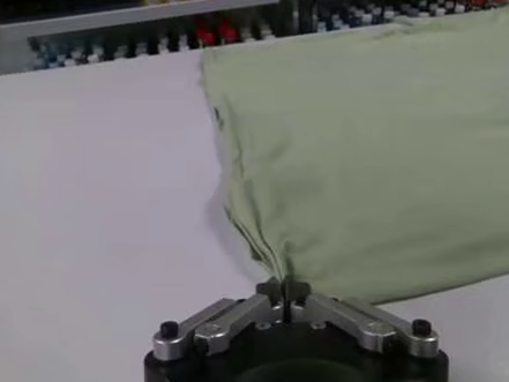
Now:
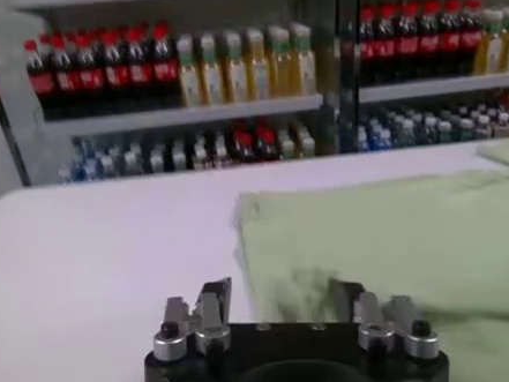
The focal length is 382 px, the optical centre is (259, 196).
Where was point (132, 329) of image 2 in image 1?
[109, 164]
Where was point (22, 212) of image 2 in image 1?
[1, 96]
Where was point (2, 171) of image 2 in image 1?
out of view
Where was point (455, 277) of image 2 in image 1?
[353, 121]
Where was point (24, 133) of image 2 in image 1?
out of view
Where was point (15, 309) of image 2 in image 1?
[15, 159]
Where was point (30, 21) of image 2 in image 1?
out of view
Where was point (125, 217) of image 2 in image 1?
[94, 94]
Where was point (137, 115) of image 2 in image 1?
[95, 13]
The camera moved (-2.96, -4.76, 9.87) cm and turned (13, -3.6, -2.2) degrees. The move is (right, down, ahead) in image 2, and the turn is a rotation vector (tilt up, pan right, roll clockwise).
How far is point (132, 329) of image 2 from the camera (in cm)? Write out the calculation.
Same point in image 1: (109, 164)
Lens distortion: small
Without the rotation = (109, 164) rotated by (-13, 3.6, 2.2) degrees = (135, 246)
Shift in y = 246 - 329 = -83 px
Pixels from centre = 246 - 196 = 50 px
Depth = (focal length * move down - pixels from centre * move ahead) / shift = (382 * (-4.76) - 50 * 9.87) / (-83) = (-1818.32 - 493.5) / (-83) = -2311.82 / (-83) = 27.9 cm
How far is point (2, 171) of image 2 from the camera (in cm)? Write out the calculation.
Same point in image 1: out of view, so can't triangulate
Depth by eye ≈ 180.8 cm
